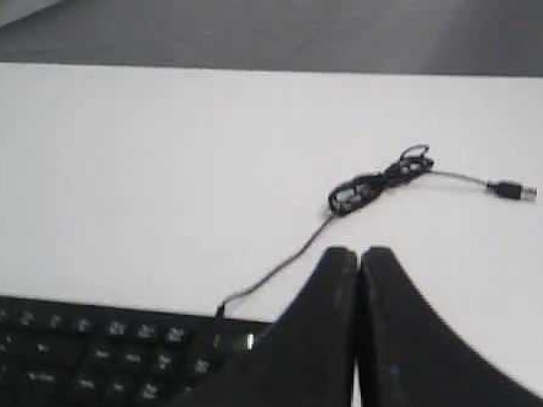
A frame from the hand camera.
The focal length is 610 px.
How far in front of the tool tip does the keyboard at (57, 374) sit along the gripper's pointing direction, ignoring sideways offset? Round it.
Around 0.19 metres to go.
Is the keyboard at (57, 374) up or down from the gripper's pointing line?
Move down.
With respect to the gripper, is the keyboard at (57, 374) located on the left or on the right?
For the keyboard at (57, 374), it's left.
